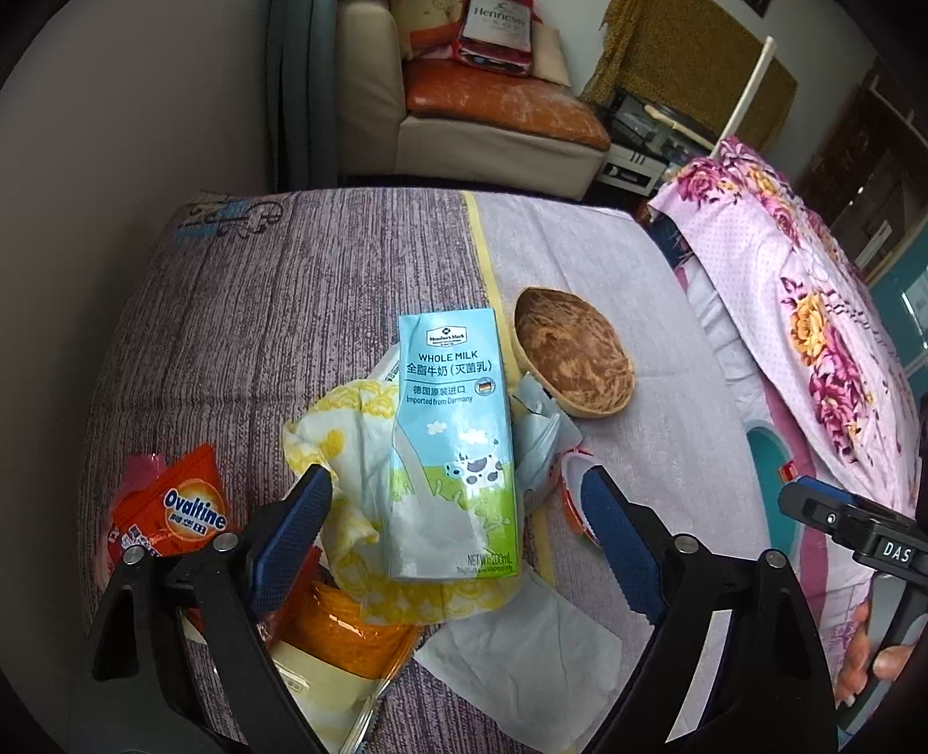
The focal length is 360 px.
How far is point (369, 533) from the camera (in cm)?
11.0
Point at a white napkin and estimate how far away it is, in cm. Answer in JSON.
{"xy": [533, 663], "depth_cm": 15.8}
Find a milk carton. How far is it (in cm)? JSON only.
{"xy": [449, 522], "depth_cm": 12.6}
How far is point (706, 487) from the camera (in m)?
0.24
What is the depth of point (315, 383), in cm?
21.6
